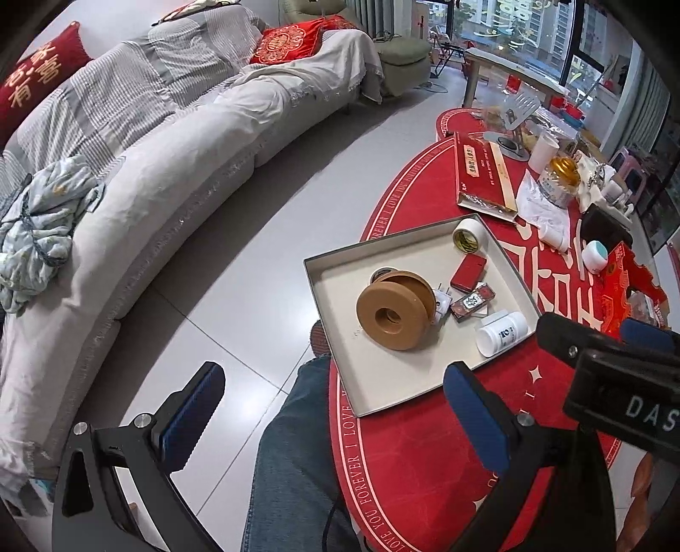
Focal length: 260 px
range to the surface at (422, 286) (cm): 27.8
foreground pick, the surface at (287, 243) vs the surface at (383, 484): surface at (383, 484)
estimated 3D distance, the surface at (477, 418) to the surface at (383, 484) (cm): 23.7
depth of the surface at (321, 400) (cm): 38.1
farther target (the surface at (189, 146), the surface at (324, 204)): surface at (324, 204)
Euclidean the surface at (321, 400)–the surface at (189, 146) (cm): 78.4
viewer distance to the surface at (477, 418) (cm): 7.6
